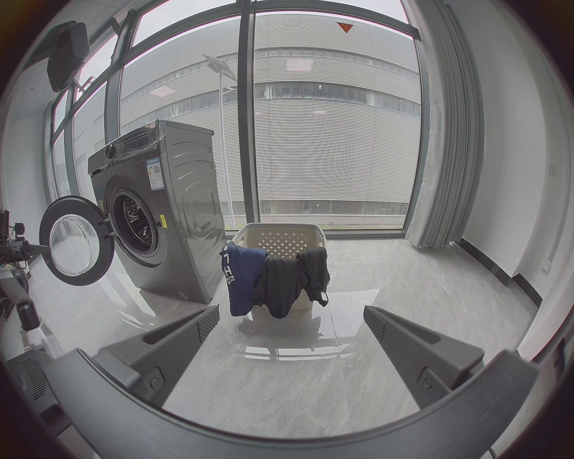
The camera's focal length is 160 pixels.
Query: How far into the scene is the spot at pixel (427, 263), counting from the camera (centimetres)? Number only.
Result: 94.1
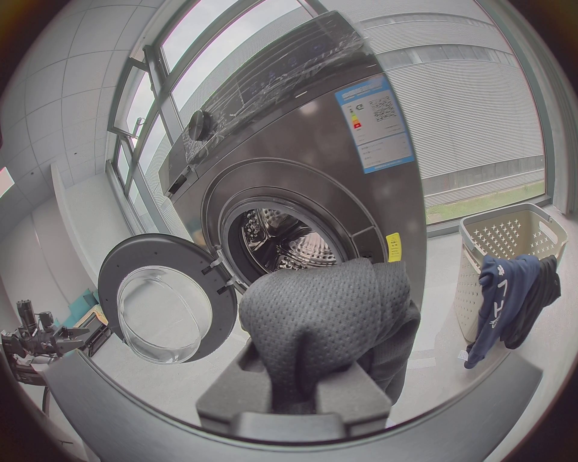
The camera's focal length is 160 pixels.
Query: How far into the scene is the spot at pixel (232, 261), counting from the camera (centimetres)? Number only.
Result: 42.1
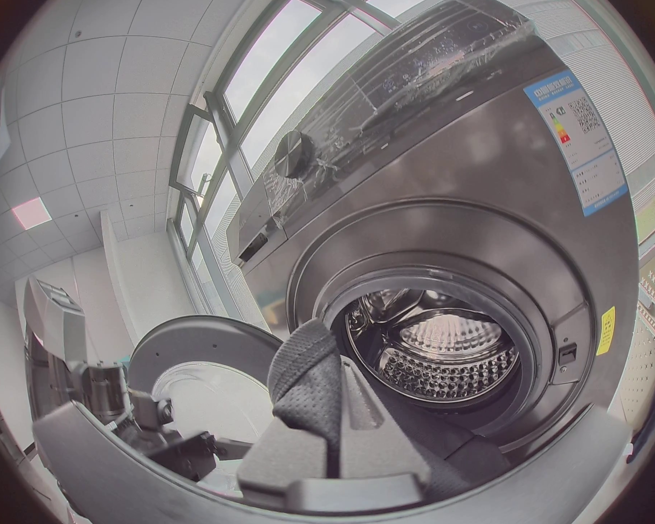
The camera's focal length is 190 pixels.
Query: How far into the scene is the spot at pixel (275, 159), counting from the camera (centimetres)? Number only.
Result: 22.2
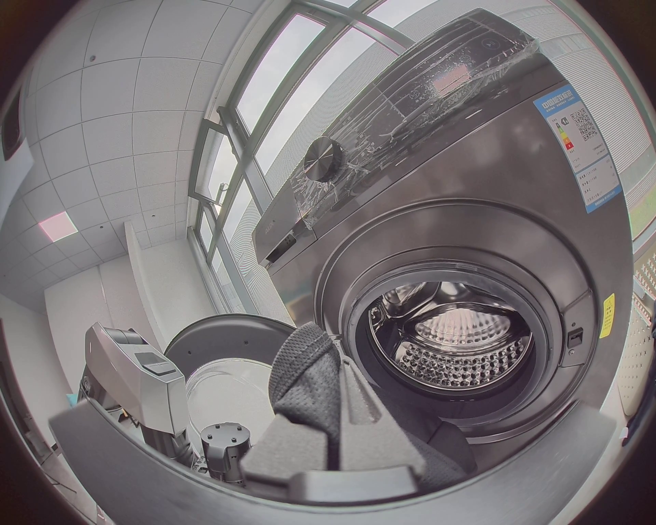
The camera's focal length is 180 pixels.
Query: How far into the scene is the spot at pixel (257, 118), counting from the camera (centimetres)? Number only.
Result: 135.6
